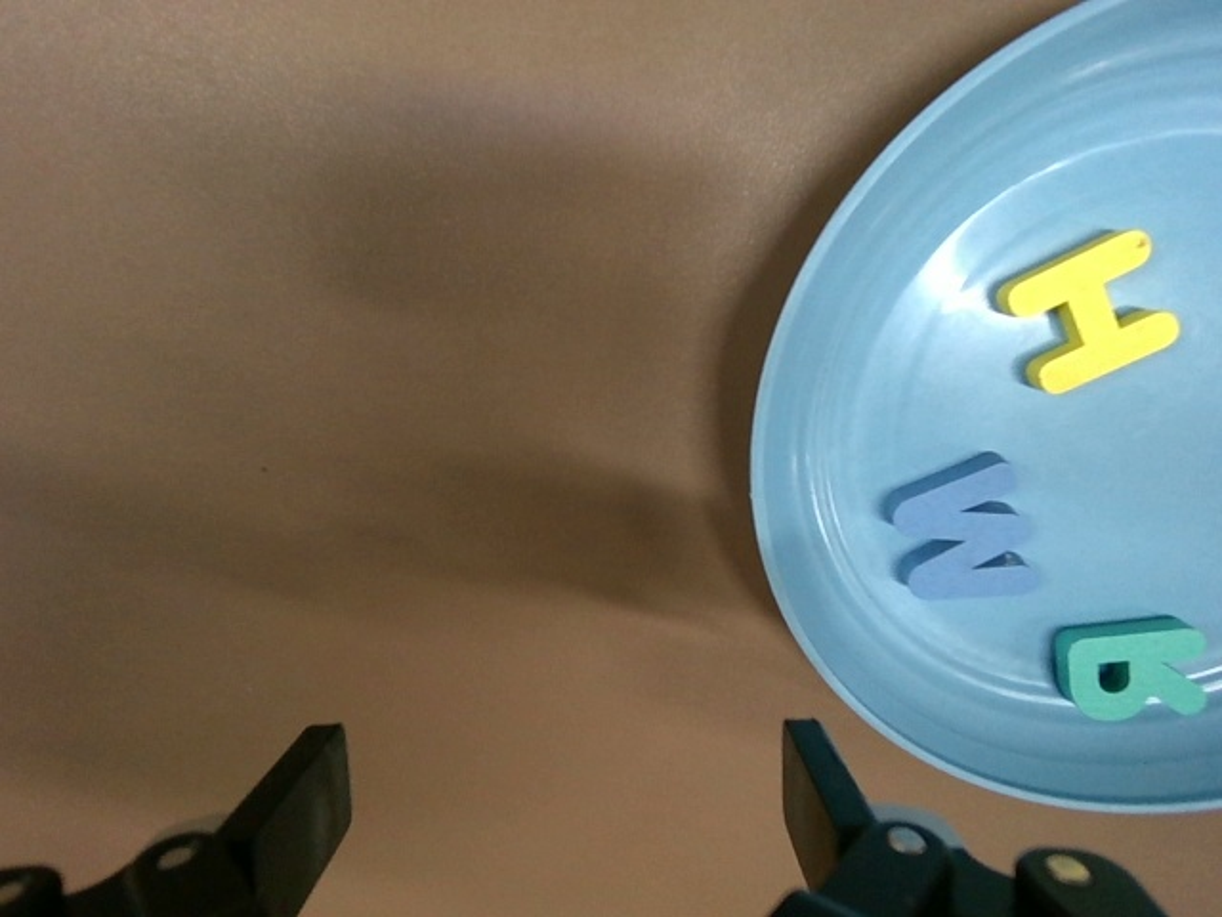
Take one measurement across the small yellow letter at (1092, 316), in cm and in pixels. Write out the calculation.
True span ~ 2.9 cm
Opposite edges: (1065, 255), (1115, 369)
Apparent span = sqrt((1115 - 1065)**2 + (369 - 255)**2) = 124 px
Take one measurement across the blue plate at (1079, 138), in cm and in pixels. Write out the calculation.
True span ~ 17.3 cm
Opposite edges: (987, 63), (987, 784)
Apparent span = 784 - 63 = 721 px
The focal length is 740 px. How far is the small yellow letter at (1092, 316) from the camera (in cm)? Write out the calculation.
Distance from the camera = focal length * true span / apparent span = 740 * 2.9 / 124 = 17.3 cm
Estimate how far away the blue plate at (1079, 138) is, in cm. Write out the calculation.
Distance from the camera = focal length * true span / apparent span = 740 * 17.3 / 721 = 17.8 cm
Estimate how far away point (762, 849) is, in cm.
23.8
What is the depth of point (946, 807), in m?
0.23
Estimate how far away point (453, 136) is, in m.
0.18
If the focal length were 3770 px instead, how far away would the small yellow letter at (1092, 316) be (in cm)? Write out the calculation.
Distance from the camera = focal length * true span / apparent span = 3770 * 2.9 / 124 = 88.2 cm
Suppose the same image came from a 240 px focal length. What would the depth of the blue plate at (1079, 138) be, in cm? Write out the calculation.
Distance from the camera = focal length * true span / apparent span = 240 * 17.3 / 721 = 5.8 cm
